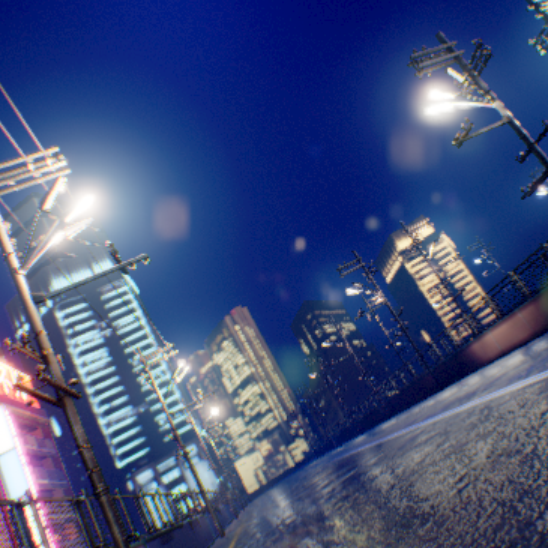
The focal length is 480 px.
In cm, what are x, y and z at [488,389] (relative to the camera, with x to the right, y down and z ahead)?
(483, 258, 1011)

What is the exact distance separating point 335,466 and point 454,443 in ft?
48.9

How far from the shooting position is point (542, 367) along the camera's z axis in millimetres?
7861

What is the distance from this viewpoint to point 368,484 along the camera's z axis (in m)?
7.89

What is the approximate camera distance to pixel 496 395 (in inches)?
324

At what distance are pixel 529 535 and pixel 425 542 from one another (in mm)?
1100

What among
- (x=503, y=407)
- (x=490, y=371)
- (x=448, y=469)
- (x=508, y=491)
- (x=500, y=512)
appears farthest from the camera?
(x=490, y=371)

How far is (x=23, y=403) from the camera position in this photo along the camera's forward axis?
4785 centimetres

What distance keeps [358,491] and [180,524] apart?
1202 cm

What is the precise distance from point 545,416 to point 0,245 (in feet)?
33.6

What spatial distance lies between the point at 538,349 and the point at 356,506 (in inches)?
325

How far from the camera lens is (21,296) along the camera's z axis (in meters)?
10.1

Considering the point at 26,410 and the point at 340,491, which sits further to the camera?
the point at 26,410

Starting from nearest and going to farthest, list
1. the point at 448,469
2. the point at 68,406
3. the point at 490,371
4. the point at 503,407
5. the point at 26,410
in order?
the point at 448,469, the point at 503,407, the point at 68,406, the point at 490,371, the point at 26,410

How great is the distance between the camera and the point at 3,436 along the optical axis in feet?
129

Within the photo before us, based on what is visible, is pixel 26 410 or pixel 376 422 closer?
pixel 376 422

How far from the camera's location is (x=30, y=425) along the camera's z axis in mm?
50709

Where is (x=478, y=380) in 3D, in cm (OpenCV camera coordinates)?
(683, 354, 1507)

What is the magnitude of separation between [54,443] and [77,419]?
47.9 metres

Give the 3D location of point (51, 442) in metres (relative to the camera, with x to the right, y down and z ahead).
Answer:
(-20.48, 16.04, 51.32)

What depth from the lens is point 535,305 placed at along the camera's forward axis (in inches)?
654

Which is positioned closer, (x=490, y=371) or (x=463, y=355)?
(x=490, y=371)

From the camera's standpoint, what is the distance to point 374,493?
658 centimetres
